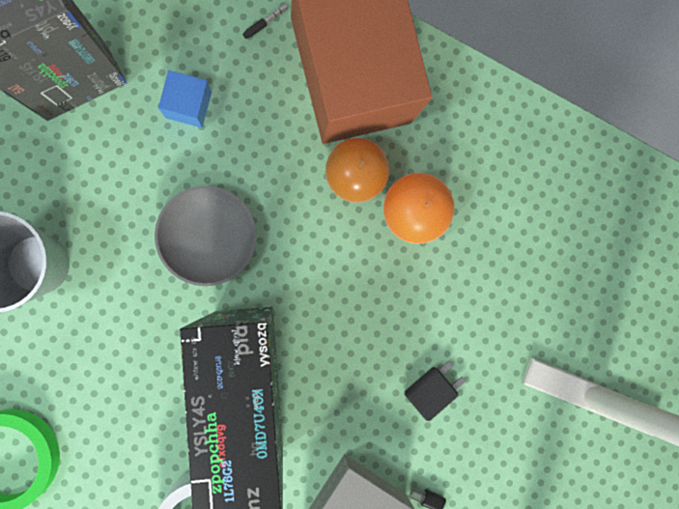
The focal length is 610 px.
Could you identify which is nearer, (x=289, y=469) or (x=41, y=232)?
(x=41, y=232)

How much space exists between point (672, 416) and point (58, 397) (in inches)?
23.30

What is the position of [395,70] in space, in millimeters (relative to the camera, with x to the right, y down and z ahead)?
(52, -173, 574)

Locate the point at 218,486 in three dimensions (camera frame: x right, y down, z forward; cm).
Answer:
(-8.5, 16.3, 42.4)

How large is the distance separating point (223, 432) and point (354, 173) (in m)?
0.290

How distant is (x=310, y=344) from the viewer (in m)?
0.655

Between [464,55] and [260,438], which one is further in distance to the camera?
[464,55]

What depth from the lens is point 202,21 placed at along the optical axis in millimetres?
658

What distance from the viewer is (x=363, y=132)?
2.157 ft

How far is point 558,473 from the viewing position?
0.675 metres

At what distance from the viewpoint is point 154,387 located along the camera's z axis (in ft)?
2.095

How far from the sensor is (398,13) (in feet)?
1.890

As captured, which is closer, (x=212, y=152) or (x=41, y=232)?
(x=41, y=232)

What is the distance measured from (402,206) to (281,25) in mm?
244

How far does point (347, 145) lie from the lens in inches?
24.20

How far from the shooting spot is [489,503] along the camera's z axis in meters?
0.667

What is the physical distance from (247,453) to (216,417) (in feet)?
0.110

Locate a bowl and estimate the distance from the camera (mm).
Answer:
(205, 236), 646 mm
